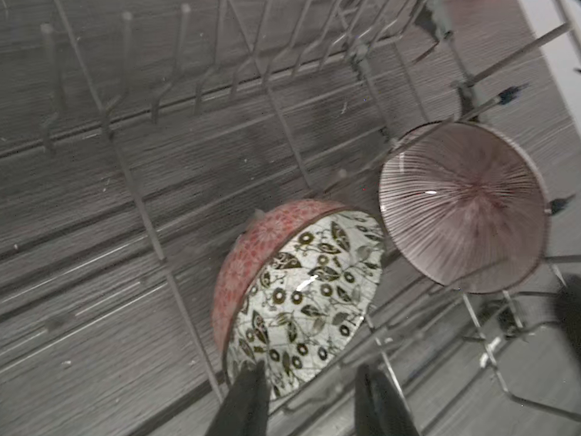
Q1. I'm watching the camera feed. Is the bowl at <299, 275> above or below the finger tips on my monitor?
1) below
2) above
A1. 2)

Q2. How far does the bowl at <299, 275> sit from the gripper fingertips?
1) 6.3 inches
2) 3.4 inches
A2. 1)

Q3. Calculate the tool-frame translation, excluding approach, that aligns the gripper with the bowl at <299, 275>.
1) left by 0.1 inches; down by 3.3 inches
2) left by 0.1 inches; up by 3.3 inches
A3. 1)

